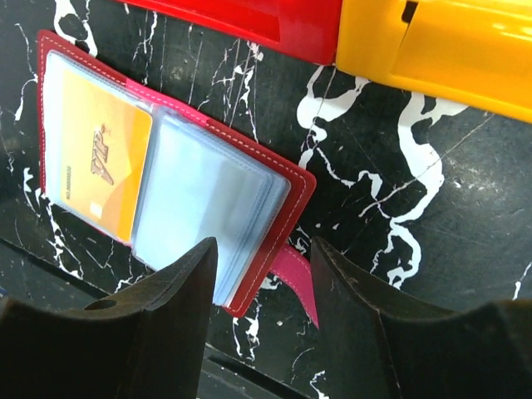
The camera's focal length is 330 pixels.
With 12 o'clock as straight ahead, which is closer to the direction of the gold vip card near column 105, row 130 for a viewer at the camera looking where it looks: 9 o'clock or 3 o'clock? 9 o'clock
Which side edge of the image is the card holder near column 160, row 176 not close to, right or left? right
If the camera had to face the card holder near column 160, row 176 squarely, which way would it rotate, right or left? left
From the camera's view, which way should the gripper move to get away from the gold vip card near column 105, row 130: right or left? right
